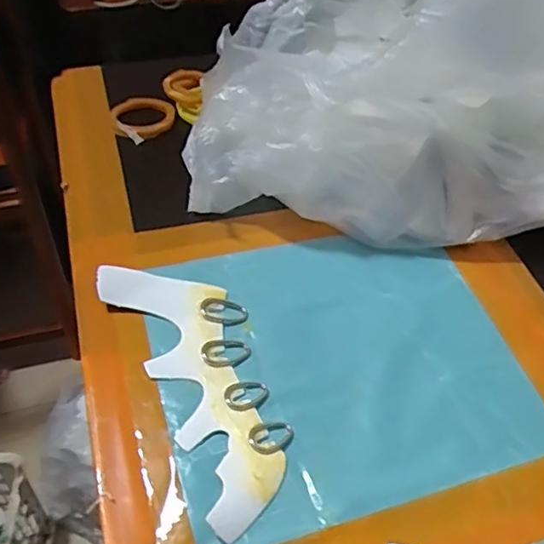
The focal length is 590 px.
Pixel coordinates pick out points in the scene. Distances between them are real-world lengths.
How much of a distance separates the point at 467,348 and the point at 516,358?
3.5 centimetres

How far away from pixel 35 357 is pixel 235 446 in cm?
100.8

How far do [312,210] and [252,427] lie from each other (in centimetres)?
19.3

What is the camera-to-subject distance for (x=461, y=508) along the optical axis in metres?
0.347

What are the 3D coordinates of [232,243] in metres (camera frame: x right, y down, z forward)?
(-0.032, -0.023, 0.486)

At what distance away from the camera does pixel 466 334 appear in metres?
0.434

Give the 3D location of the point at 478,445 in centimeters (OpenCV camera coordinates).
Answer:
(13.0, 10.9, 37.4)

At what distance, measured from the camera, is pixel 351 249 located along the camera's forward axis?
0.490 meters

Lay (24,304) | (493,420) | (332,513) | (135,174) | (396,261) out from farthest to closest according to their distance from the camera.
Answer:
(24,304) → (135,174) → (396,261) → (493,420) → (332,513)

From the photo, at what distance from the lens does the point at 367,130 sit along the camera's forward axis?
441 millimetres

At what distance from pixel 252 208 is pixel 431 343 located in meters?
0.189

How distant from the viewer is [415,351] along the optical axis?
42.1cm

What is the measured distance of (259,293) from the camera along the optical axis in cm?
44.8

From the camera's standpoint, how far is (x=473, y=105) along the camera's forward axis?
1.599 feet

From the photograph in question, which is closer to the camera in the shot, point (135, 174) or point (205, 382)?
point (205, 382)

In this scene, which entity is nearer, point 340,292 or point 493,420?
point 493,420

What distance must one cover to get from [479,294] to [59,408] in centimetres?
77.8

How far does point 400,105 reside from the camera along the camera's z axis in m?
0.443

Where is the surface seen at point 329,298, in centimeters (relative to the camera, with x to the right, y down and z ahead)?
(4.4, 2.0, 45.3)

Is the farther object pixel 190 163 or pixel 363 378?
pixel 190 163

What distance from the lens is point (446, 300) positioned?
1.488 feet

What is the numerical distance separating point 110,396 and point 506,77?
0.382 metres

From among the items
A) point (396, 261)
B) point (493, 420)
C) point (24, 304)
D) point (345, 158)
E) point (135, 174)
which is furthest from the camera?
point (24, 304)
